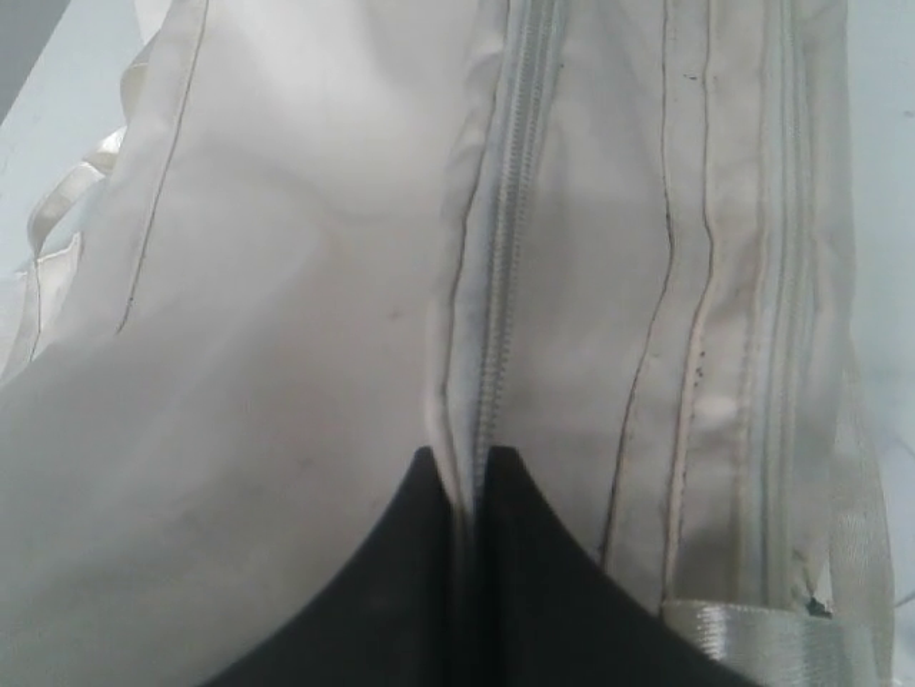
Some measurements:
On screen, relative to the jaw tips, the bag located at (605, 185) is higher.
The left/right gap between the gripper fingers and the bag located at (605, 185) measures 0.04 metres to the right.
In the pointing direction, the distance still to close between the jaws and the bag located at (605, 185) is 0.09 metres.
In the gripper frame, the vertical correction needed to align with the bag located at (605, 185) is 0.04 metres up.
